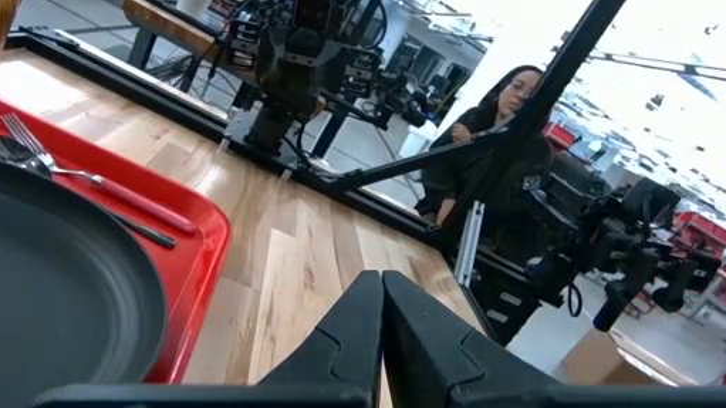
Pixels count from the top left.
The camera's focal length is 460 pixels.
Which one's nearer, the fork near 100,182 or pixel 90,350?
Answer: Pixel 90,350.
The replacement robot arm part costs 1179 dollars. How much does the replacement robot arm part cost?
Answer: 1179 dollars
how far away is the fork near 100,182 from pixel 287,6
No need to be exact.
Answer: 313 millimetres.
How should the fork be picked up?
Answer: Grip it by its handle and keep clear of the tines.
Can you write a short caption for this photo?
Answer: A gripper's view of a wooden worktable in a busy robotics workspace, with a person in dark clothes beyond it.
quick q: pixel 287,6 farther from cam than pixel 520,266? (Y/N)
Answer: N.
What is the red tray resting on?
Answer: The red tray is on the wooden tabletop.
